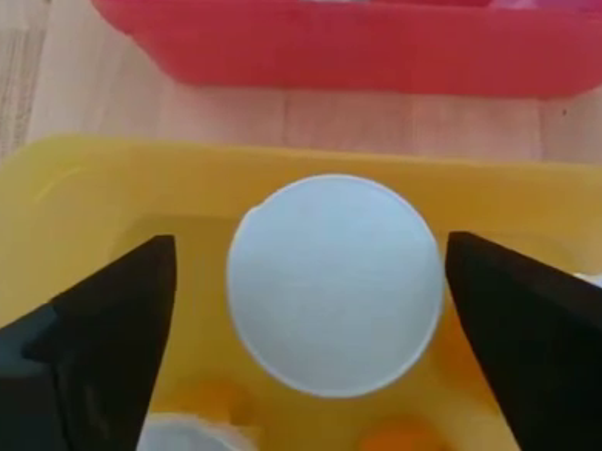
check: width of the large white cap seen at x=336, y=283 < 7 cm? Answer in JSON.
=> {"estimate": true}
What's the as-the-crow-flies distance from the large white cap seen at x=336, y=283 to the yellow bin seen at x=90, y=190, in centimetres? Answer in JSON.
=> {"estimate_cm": 7.3}
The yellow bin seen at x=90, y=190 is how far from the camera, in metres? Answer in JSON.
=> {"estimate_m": 0.134}
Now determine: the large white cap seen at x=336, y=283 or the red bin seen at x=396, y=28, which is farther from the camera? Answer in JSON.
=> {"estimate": "red bin"}
